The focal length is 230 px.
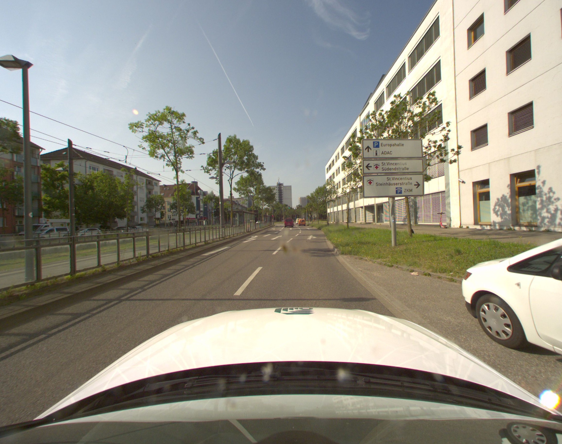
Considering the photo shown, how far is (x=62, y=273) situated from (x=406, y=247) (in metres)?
10.6

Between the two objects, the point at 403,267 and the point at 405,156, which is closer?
the point at 403,267

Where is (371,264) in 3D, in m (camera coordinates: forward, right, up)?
(7.63, 3.01, -1.39)

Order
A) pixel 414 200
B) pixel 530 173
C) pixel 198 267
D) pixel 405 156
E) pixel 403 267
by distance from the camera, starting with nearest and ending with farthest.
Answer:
pixel 403 267
pixel 198 267
pixel 405 156
pixel 530 173
pixel 414 200

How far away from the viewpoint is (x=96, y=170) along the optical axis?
2028 inches

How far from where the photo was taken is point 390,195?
1004cm

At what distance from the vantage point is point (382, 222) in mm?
31449

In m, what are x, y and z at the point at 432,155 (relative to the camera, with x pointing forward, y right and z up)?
(11.29, 7.55, 3.26)

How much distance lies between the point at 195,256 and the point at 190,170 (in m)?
10.4

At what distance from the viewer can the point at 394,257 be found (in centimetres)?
800

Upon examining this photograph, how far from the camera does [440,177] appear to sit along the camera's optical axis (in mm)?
19135

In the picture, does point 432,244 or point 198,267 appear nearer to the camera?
point 198,267

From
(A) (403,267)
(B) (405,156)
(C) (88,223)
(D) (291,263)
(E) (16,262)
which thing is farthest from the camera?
(C) (88,223)

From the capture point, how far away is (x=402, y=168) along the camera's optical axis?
1003cm

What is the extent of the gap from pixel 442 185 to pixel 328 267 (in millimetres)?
16912

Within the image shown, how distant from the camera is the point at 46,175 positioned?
4072 cm

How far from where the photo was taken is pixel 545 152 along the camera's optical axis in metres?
10.9

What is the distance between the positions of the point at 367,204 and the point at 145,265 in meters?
35.3

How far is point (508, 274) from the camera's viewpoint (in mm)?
2469

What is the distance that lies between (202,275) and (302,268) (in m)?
3.01

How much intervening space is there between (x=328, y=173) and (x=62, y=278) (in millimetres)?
70745

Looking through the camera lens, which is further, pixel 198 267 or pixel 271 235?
pixel 271 235

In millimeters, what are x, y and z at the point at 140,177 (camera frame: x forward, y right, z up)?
(65914, -38262, 11963)
